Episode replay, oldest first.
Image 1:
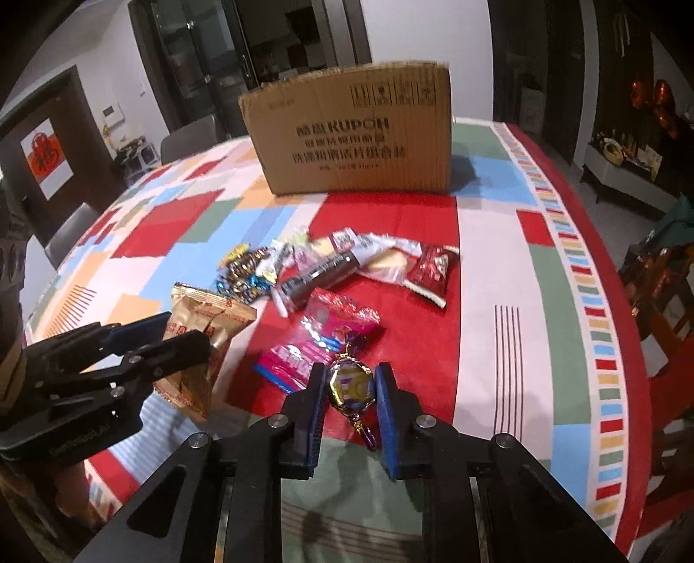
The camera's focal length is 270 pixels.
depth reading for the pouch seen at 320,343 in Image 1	16 cm
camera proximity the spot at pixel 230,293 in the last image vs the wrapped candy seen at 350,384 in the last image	The wrapped candy seen at 350,384 in the last image
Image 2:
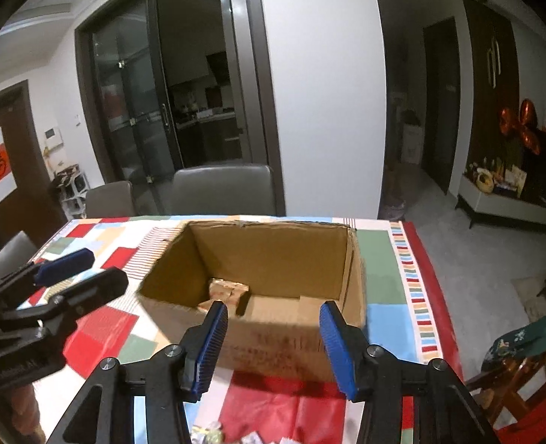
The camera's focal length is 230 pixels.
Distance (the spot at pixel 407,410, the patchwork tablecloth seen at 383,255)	31 cm
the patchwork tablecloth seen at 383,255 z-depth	44 cm
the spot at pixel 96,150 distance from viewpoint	149 cm
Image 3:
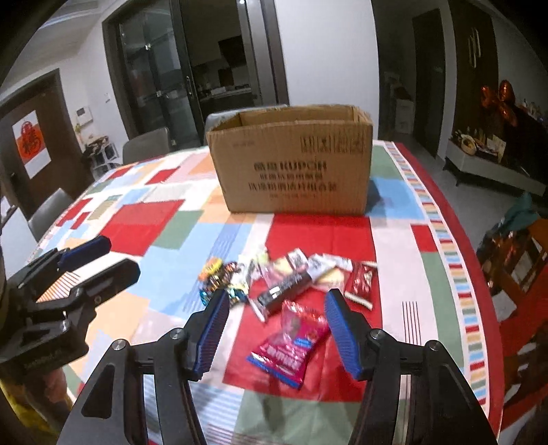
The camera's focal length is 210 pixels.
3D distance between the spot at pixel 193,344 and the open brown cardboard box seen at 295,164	26 cm
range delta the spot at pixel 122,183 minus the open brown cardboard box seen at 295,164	36 cm
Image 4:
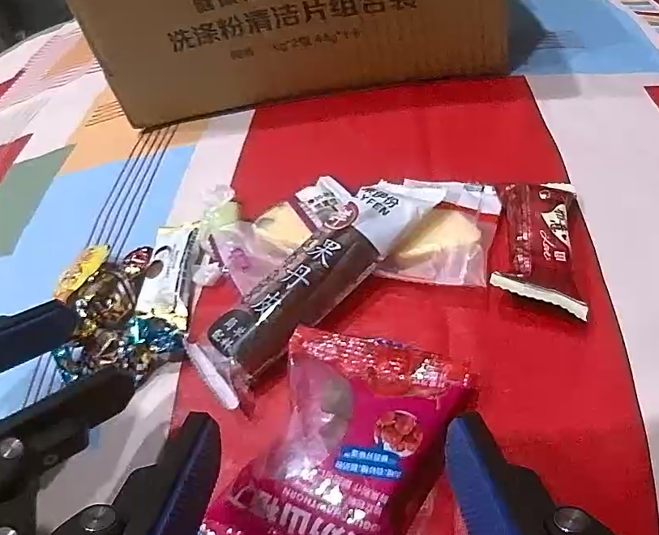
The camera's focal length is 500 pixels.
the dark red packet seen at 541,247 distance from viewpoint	16 cm
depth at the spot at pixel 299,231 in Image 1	26 cm
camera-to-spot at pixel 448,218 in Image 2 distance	173 cm
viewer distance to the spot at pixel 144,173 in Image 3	66 cm
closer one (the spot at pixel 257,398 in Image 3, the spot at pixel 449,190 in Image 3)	The spot at pixel 257,398 in Image 3
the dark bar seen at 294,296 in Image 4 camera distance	17 cm
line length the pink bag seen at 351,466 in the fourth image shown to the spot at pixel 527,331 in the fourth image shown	8 cm
